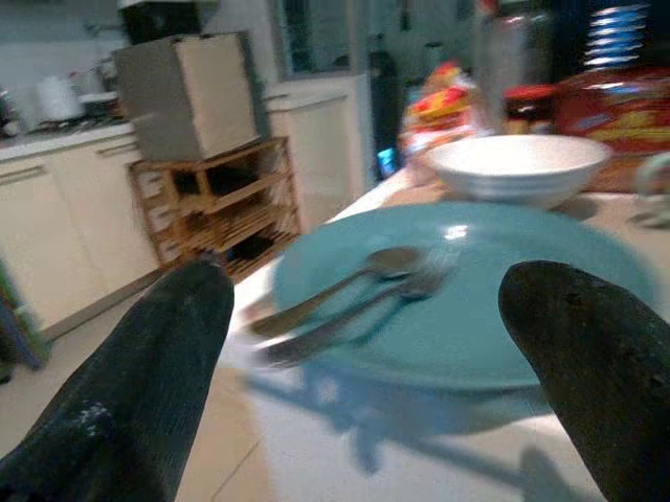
Given 6 inches, is the spot at x=515, y=247 nearer the camera than that? True or false?
=> false
Between the spot at x=352, y=409 and the spot at x=354, y=251, what's closest to the camera?
=> the spot at x=352, y=409
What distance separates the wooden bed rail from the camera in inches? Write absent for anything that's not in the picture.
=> absent
what depth is the spoon at
In inches, please. Write absent for anything that's not in the picture.
=> 10.7 inches
